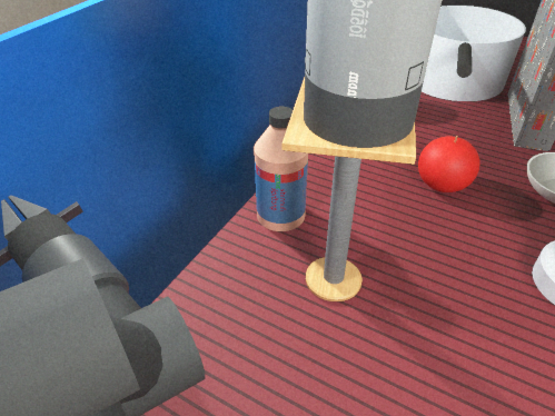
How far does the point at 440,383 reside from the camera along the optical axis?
18.81 inches

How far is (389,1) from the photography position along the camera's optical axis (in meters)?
0.278

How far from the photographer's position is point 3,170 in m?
0.649

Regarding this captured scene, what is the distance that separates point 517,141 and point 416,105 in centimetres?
53.7

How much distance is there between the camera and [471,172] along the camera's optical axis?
26.04 inches

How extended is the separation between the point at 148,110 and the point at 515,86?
0.688 metres

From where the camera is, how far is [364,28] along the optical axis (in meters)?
0.290

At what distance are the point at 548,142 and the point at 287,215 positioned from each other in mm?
471

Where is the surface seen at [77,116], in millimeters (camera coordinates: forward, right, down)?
(733, -320, -146)

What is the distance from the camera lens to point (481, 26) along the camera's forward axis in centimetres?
99.4

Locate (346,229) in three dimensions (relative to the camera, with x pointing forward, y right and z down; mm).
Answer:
(506, 74, 24)

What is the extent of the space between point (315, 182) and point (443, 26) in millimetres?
539

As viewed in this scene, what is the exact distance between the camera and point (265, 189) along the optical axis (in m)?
0.604

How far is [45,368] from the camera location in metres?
0.200

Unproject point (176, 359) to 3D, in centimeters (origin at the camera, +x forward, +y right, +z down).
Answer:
(34.9, -7.7, 11.5)

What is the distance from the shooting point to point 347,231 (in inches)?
20.06
